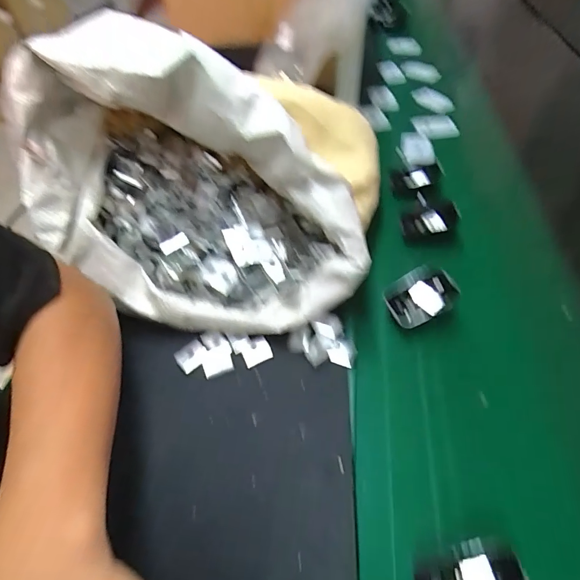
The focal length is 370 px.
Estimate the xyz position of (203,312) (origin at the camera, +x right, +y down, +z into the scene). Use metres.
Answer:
(-0.088, 0.023, 0.379)

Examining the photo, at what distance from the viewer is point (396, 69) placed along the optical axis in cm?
86.3

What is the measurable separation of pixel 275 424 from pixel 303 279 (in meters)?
0.139

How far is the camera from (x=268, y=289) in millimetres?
371

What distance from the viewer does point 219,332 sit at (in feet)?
1.257

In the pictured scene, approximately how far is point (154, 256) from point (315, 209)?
181 millimetres

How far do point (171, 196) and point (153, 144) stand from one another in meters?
0.080

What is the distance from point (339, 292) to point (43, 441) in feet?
0.843

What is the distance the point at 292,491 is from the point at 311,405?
0.237ft

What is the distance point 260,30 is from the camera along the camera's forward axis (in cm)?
80.8

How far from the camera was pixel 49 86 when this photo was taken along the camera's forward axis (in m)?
0.333

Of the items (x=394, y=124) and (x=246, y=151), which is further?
(x=394, y=124)

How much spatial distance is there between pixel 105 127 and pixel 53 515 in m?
0.410

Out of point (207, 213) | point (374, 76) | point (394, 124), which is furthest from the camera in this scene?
point (374, 76)

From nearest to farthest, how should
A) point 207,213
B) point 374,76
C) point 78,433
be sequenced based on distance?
point 78,433 < point 207,213 < point 374,76

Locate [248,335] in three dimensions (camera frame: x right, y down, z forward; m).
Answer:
(-0.042, 0.046, 0.378)

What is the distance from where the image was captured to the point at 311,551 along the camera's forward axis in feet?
0.876

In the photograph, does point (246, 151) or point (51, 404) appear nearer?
point (51, 404)

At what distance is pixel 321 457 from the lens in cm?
30.7

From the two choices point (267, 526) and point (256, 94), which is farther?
point (256, 94)

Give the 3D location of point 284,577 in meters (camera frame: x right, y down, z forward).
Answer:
(-0.004, 0.203, 0.260)

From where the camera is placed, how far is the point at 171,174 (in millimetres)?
428

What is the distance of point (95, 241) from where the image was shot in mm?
362
